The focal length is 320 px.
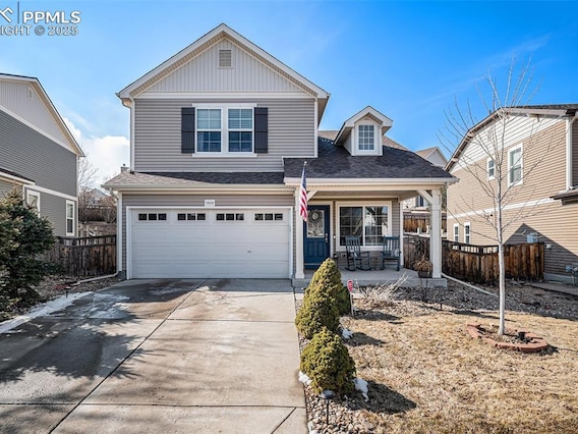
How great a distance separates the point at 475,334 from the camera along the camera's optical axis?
5.16 metres

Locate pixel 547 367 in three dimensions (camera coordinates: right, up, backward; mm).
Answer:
(3264, -1895, -4126)

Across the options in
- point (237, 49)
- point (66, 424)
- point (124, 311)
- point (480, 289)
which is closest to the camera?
point (66, 424)

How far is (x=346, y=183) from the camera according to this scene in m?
8.76

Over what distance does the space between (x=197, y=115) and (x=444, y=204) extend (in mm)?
18658

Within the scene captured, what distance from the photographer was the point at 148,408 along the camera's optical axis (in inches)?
121

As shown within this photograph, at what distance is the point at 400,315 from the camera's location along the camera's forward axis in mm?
6425

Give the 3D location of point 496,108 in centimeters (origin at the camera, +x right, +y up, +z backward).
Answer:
(382, 201, -602)

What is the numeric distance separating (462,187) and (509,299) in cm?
1052

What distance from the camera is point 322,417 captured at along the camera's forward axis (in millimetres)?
2950

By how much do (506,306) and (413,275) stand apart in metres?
2.67

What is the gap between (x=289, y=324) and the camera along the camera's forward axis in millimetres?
5683

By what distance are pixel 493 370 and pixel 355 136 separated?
27.1 feet

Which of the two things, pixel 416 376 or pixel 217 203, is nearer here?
pixel 416 376

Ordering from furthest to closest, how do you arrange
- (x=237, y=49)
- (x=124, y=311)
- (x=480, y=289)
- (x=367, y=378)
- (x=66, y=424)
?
(x=237, y=49) > (x=480, y=289) > (x=124, y=311) > (x=367, y=378) > (x=66, y=424)

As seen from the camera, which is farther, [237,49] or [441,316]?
[237,49]

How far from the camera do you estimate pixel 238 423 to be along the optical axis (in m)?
2.87

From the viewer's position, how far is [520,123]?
1262cm

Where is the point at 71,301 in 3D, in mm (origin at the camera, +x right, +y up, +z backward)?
(-5023, -1937, -7182)

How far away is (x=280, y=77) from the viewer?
1066cm

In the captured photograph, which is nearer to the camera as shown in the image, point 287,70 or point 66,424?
point 66,424

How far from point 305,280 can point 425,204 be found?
78.9 ft

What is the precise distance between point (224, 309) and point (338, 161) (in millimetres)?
5984
